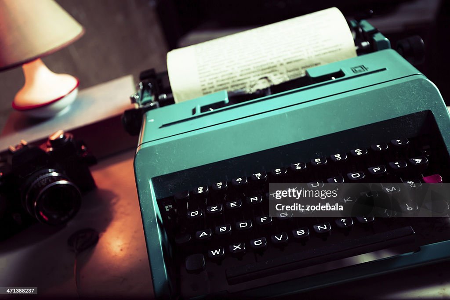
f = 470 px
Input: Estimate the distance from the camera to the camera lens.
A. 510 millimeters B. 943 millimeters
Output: A. 510 millimeters
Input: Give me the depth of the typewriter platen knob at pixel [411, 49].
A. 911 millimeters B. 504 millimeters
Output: B. 504 millimeters
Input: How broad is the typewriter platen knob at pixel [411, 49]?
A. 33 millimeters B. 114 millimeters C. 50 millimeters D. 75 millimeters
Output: A. 33 millimeters
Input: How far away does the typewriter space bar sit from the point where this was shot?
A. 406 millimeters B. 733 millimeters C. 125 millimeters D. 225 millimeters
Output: A. 406 millimeters
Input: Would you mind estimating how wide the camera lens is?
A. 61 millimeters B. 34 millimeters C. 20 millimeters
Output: A. 61 millimeters
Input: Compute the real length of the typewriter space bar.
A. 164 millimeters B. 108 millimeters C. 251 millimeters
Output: A. 164 millimeters
